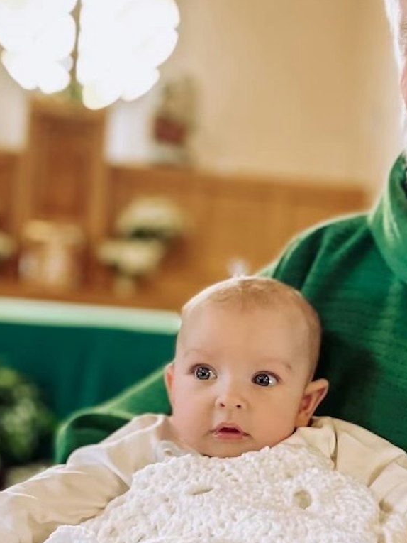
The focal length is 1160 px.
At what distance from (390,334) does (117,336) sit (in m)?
2.69

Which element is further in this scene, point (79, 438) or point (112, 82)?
point (112, 82)

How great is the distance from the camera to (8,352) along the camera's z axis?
14.6ft

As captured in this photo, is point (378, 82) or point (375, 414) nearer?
point (375, 414)

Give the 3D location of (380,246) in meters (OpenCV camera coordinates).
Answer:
(0.27, -0.04, 1.77)

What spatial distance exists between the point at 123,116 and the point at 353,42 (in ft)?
6.09

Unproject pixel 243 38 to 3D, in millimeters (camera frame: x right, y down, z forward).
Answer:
(302, -1731, 8750)

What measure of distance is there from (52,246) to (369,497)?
253 inches

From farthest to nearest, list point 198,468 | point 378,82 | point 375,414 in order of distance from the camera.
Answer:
point 378,82 > point 375,414 > point 198,468

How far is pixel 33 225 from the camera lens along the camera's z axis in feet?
25.7

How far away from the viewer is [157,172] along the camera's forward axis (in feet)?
27.0

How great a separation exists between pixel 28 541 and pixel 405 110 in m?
0.79

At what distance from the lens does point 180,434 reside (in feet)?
5.09

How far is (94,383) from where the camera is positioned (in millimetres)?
4337

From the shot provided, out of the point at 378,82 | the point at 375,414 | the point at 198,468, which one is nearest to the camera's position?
the point at 198,468

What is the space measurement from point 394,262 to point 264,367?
31cm

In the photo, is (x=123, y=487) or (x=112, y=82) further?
(x=112, y=82)

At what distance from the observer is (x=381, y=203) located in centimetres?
183

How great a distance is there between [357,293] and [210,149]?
696 centimetres

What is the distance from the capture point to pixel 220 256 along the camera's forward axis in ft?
27.1

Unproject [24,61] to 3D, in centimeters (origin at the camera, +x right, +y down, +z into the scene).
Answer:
(-128, -150, 850)

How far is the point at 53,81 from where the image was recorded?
8509 millimetres

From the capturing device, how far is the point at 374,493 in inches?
57.4
